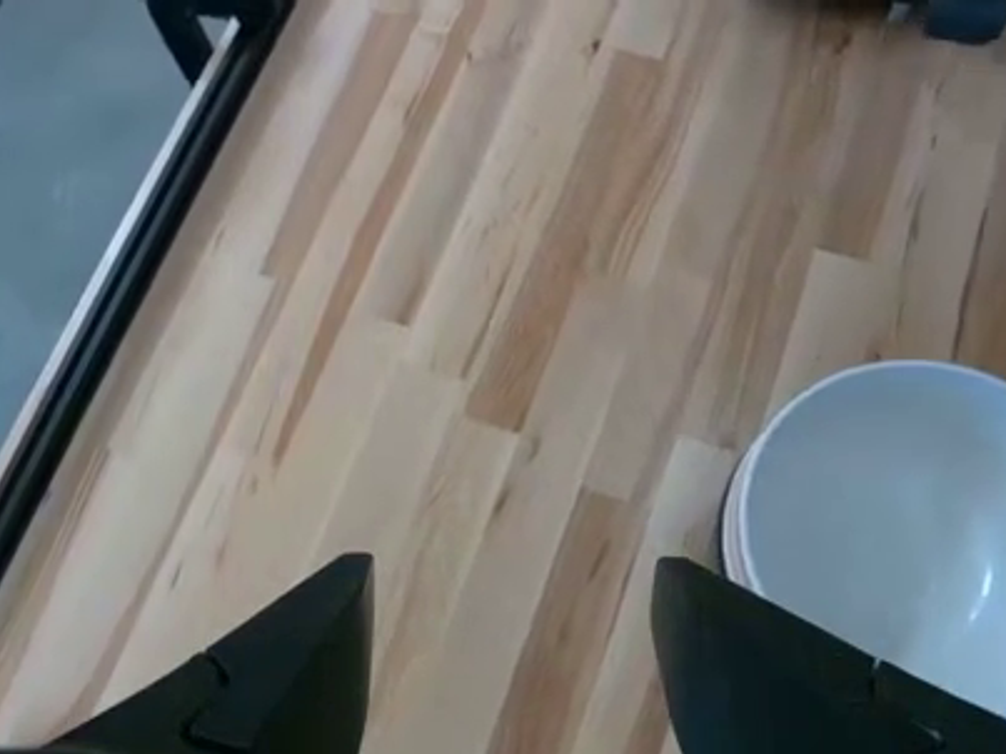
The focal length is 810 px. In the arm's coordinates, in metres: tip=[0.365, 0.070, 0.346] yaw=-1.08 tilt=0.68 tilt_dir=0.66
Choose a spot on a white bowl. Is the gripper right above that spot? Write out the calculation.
White bowl: pixel (937, 535)
Going straight down, the gripper lands at: (561, 692)
Gap right in the image ≈ 0.186 m
Gap up in the image ≈ 0.071 m
Image right, in the arm's axes = (cos(yaw), sin(yaw)) = (cos(-1.08), sin(-1.08)) = (0.471, -0.882)
Image up, in the arm's axes = (-sin(yaw), cos(yaw)) = (0.882, 0.471)
Move = gap right × image right + gap up × image up = 0.186 × (0.471, -0.882) + 0.071 × (0.882, 0.471) = (0.150, -0.131) m
Goal = tip + move = (0.365, 0.070) + (0.150, -0.131) = (0.515, -0.061) m
Distance to move = √(0.150² + (-0.131)²) = 0.199 m
Lined up (within 0.02 m)? 0.199 ≥ 0.02, so no
